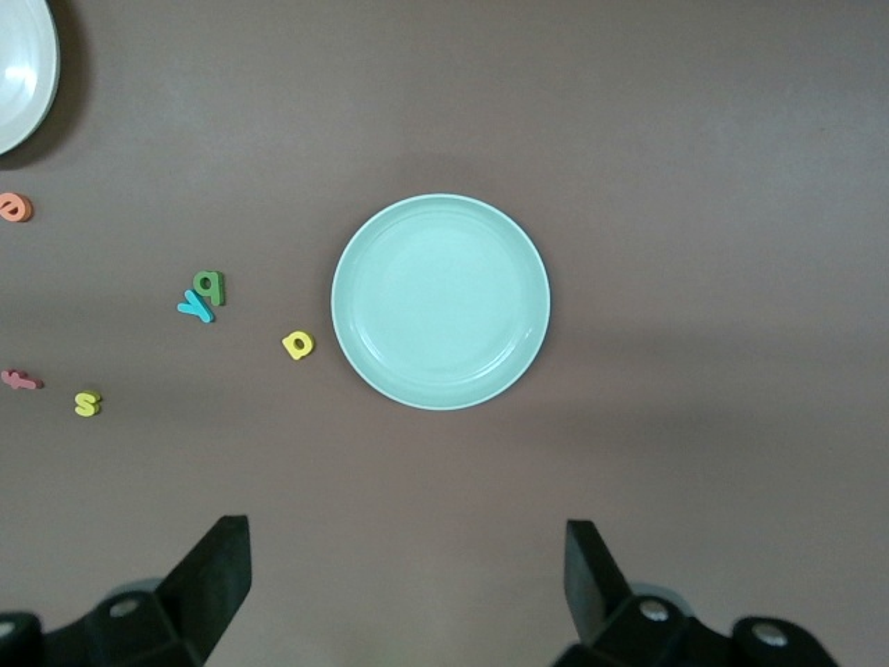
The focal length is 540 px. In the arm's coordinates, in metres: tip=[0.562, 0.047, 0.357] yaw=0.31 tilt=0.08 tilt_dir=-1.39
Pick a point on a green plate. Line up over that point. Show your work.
Green plate: at (439, 299)
Going straight down, the gripper lands at: (436, 325)
Error right in the image: about 0.004 m
Error up in the image: about 0.025 m
Image right, in the arm's axes = (cos(yaw), sin(yaw)) = (cos(0.31), sin(0.31)) = (0.952, 0.305)
Image up, in the arm's axes = (-sin(yaw), cos(yaw)) = (-0.305, 0.952)
Move = error right * image right + error up * image up = 0.004 * (0.952, 0.305) + 0.025 * (-0.305, 0.952) = (-0.004, 0.025) m
Target = tip + move = (0.562, 0.047) + (-0.004, 0.025) = (0.558, 0.072) m
Length of the move = sqrt((-0.004)^2 + 0.025^2) = 0.025 m
Lined up to begin with (within 0.02 m)? 0.025 >= 0.02, so no
